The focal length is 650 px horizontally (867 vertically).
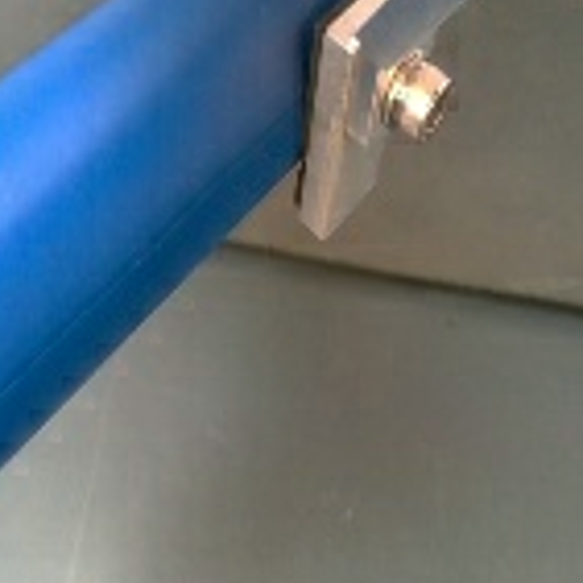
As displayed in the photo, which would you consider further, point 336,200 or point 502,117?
point 502,117

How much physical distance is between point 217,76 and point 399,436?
0.191 meters

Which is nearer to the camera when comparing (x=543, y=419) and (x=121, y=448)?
(x=121, y=448)

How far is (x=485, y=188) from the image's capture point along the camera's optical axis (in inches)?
11.72

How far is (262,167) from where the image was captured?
0.434 feet

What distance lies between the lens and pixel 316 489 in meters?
0.272

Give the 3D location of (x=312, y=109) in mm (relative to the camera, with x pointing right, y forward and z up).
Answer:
(4, 132, 28)

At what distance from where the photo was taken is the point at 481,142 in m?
0.293

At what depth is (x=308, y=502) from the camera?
27.0 centimetres

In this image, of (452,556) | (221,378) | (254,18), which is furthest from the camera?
(221,378)

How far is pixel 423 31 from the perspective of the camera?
0.128 meters

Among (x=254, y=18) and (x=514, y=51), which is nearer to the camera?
(x=254, y=18)

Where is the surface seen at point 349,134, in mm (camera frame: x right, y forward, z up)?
(11, 128, 23)

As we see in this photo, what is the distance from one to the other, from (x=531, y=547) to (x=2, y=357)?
233 millimetres

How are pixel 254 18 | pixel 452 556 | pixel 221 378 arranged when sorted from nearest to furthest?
pixel 254 18 < pixel 452 556 < pixel 221 378

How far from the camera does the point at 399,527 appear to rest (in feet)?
0.883

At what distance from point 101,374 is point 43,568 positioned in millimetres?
66

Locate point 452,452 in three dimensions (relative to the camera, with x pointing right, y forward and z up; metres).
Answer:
(0.067, 0.284, -0.051)

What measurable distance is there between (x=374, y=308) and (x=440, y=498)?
70mm

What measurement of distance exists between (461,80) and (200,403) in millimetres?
154

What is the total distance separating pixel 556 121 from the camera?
11.40 inches

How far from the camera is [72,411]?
0.276 m

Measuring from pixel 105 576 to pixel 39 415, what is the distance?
162mm
